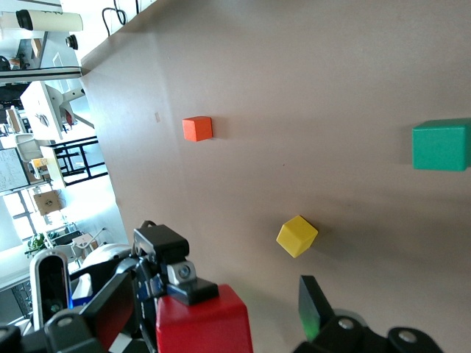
Query: With pixel x growing to the right, is the x of the green block near (440, 141) minus the x of the yellow cube near (296, 235) positive or negative?
Result: positive
Query: If this photo were printed on thin paper and held up to a light, would the yellow cube near (296, 235) look to the right or left of the green block near (440, 141) when seen from the back?
Result: right
Query: For an observer way out past the red block near (211, 326) and the green block near (440, 141), facing the camera, which would be the foreground object, the red block near (211, 326) or the green block near (440, 141)?
Result: the green block
